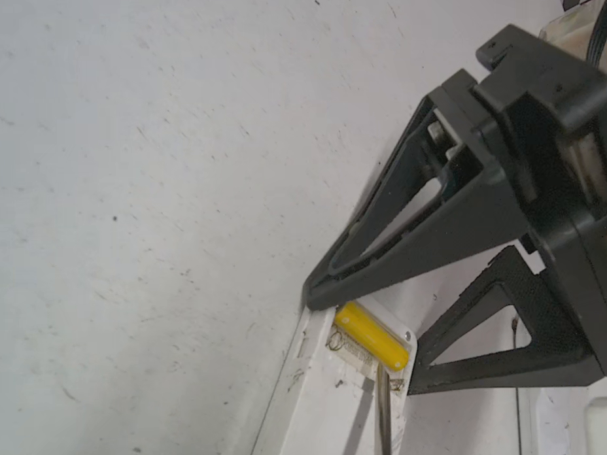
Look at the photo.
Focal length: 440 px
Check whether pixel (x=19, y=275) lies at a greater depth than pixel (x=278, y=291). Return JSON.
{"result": false}
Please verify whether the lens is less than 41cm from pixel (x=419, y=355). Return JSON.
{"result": true}
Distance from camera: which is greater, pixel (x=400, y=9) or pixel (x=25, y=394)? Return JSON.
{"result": "pixel (x=400, y=9)"}
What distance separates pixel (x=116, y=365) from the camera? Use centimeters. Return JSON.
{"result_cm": 12.0}
